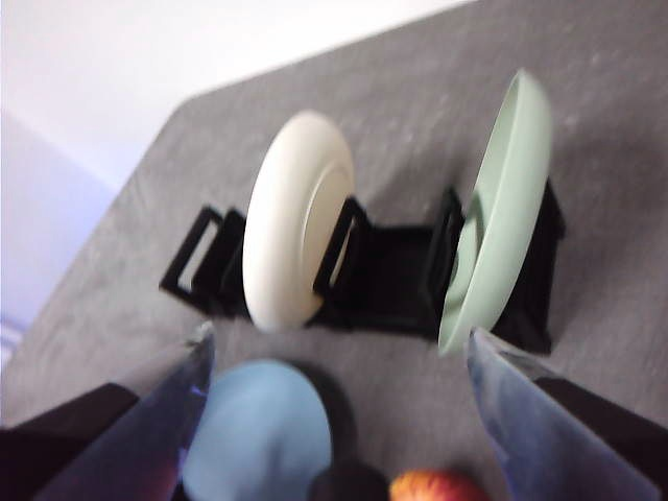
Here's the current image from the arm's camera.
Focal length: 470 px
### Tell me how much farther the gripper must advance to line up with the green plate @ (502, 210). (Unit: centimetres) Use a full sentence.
The gripper's remaining advance to be level with the green plate @ (502, 210) is 11.2 centimetres.

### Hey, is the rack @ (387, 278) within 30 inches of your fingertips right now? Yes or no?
Yes.

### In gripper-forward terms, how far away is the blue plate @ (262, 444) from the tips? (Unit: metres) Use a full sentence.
The approach depth from the fingertips to the blue plate @ (262, 444) is about 0.223 metres.

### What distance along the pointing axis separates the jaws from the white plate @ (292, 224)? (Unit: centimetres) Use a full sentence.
Only counting the approach direction, the white plate @ (292, 224) is forward of the fingertip plane by 21.4 centimetres.

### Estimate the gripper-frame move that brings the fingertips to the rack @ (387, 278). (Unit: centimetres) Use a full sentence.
In the end effector's own frame, reaching the rack @ (387, 278) takes a move of 4.6 centimetres right, 12.3 centimetres down and 30.9 centimetres forward.

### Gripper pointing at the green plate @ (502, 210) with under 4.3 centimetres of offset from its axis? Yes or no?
No.

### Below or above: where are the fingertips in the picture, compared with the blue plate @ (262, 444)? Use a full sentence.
The fingertips appear above the blue plate @ (262, 444) in the picture.

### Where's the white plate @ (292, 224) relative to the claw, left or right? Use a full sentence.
For alignment with the white plate @ (292, 224), the direction of travel is left.

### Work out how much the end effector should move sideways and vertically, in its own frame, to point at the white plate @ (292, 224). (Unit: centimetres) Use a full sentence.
The in-plane displacement from the gripper axis to the white plate @ (292, 224) amounts to 3.6 centimetres left and 3.6 centimetres down.

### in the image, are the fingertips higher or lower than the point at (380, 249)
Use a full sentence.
In the image, the fingertips appear lower than the point at (380, 249).

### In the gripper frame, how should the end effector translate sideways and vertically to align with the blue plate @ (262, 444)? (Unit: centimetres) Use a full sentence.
In the gripper's own frame, pointing the fingers straight at the blue plate @ (262, 444) calls for a shift of 7.2 centimetres left and 25.0 centimetres down.

